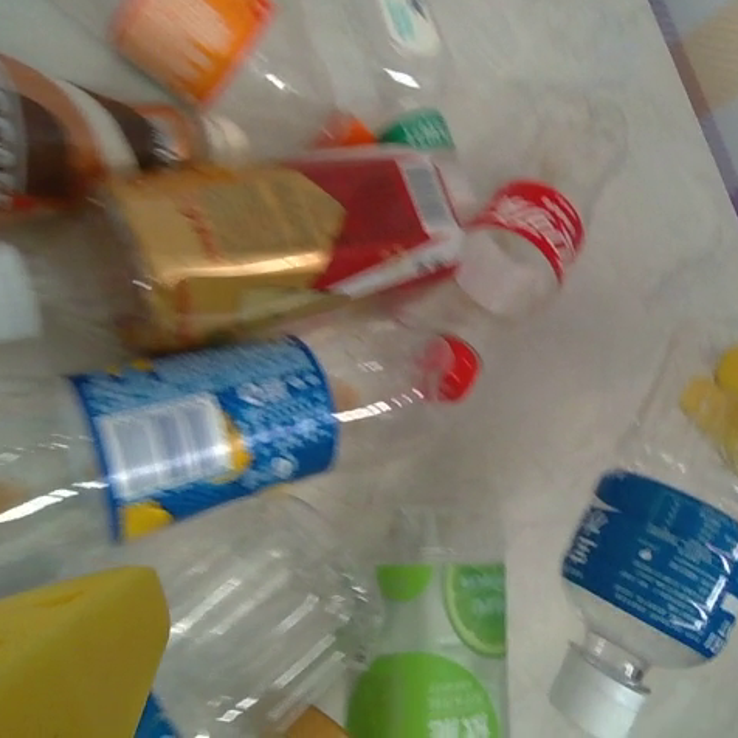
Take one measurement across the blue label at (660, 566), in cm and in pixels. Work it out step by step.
Real size: about 4.5 cm
Edge pixels: (635, 616), (694, 499)
Size in the image = sqrt((694 - 635)^2 + (616 - 499)^2) = 131 px
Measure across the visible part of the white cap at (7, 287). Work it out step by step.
Real size: about 2.9 cm
Edge pixels: (7, 244), (7, 340)
Size in the image = 340 - 244 = 96 px
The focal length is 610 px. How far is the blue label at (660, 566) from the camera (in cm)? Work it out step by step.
Distance from the camera = focal length * real size / size in the image = 610 * 4.5 / 131 = 21.0 cm
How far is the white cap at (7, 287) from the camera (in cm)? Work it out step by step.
Distance from the camera = focal length * real size / size in the image = 610 * 2.9 / 96 = 18.4 cm
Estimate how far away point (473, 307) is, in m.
0.354
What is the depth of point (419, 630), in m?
0.225
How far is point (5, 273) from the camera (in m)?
0.180
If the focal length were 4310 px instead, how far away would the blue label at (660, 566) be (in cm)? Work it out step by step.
Distance from the camera = focal length * real size / size in the image = 4310 * 4.5 / 131 = 148.1 cm
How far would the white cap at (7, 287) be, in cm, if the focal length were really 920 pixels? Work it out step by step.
Distance from the camera = focal length * real size / size in the image = 920 * 2.9 / 96 = 27.8 cm
